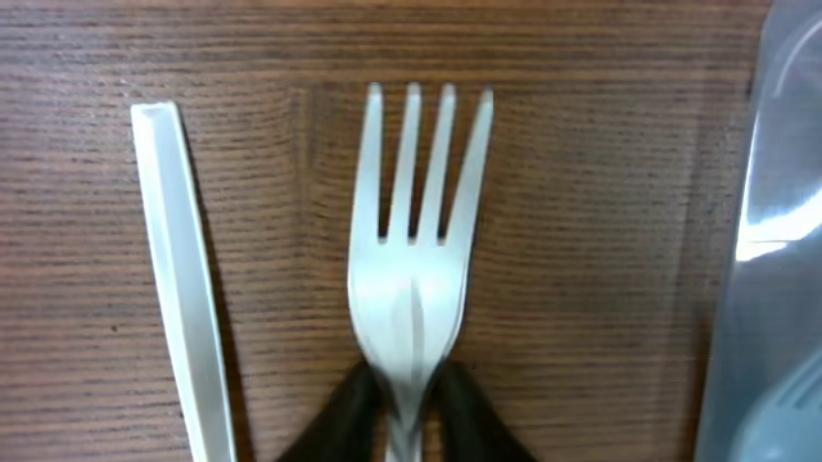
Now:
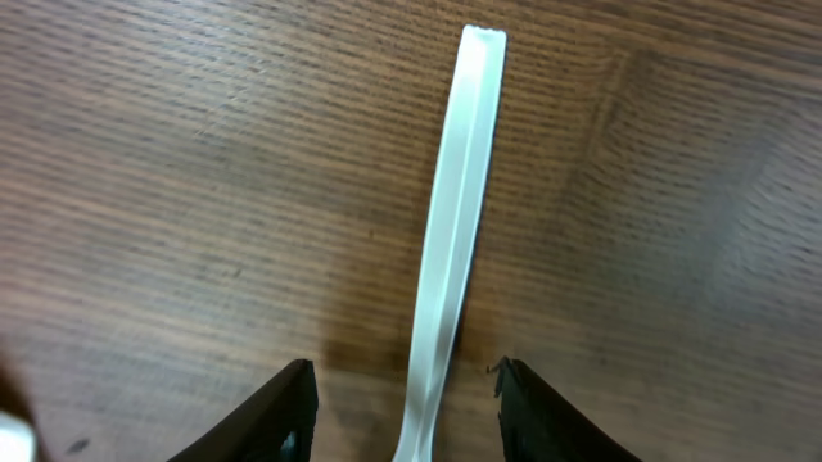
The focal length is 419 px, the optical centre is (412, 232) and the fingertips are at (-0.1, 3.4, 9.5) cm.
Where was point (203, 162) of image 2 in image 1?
out of view
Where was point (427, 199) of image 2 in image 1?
[154, 280]
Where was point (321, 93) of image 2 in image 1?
[10, 204]
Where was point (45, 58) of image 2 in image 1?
out of view
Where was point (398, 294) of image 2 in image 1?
[165, 383]
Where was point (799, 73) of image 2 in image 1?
[474, 70]
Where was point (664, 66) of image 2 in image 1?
[344, 92]
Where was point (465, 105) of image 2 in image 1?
[152, 180]
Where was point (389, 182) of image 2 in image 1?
[114, 273]
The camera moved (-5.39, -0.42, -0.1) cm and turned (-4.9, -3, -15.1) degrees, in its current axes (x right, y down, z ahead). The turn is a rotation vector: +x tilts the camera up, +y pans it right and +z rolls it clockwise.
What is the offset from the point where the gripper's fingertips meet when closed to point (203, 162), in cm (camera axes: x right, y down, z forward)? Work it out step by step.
Match in image 1: out of view, so can't triangulate
Estimated depth ~ 9.2 cm
Right of the camera = (x - centre x) * depth / focal length = (203 - 412) * 9.2 / 419 = -4.6 cm
Down from the camera = (y - centre y) * depth / focal length = (162 - 232) * 9.2 / 419 = -1.5 cm
From the fingertips = (right, down, depth) - fingertips = (-4.6, -1.5, 9.2) - (-0.1, 3.4, 9.5) = (-4.5, -4.9, -0.3) cm
Between the fingers? no
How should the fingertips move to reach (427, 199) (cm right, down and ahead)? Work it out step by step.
Match in image 1: (154, 280)
Lens distortion: small
Without the rotation = (154, 280) rotated by (4.9, 3, 15.1) degrees = (184, 180)
Shift in x = 184 - 427 = -243 px
Pixels from centre = 184 - 412 = -228 px
Depth = (focal length * move right - pixels from centre * move ahead) / shift = (419 * (-5.39) - (-228) * (-0.1)) / (-243) = (-2258.41 - 22.8) / (-243) = -2281.21 / (-243) = 9.4 cm
Right of the camera = (x - centre x) * depth / focal length = (427 - 412) * 9.4 / 419 = 0.3 cm
Down from the camera = (y - centre y) * depth / focal length = (199 - 232) * 9.4 / 419 = -0.7 cm
From the fingertips = (right, down, depth) - fingertips = (0.3, -0.7, 9.4) - (-0.1, 3.4, 9.5) = (0.4, -4.1, -0.1) cm
Between the fingers? no
